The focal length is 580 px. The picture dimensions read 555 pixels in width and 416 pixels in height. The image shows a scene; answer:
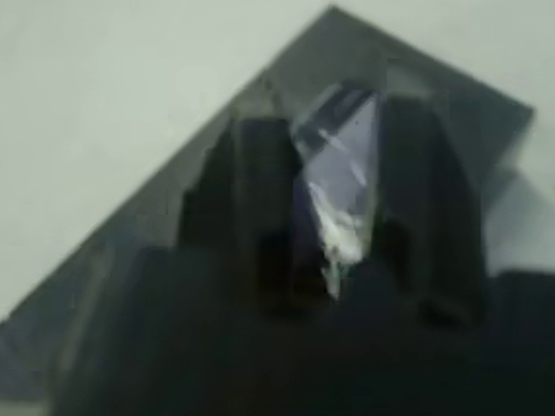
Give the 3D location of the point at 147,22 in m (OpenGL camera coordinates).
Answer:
(-0.038, 0.055, -0.168)

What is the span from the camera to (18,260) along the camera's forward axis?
145 millimetres

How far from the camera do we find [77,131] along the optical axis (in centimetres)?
15.7

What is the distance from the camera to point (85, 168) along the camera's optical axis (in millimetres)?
152

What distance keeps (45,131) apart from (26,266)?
0.04 m

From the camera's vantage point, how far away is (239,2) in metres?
0.16

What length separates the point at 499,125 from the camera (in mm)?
108

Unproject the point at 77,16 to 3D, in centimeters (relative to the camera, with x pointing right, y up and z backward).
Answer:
(-6.1, 5.8, -17.6)

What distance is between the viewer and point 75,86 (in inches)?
6.44

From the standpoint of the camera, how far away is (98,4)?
0.576ft

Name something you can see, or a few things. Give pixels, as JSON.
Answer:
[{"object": "lid", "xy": [331, 174]}]

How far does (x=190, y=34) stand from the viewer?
16.2cm
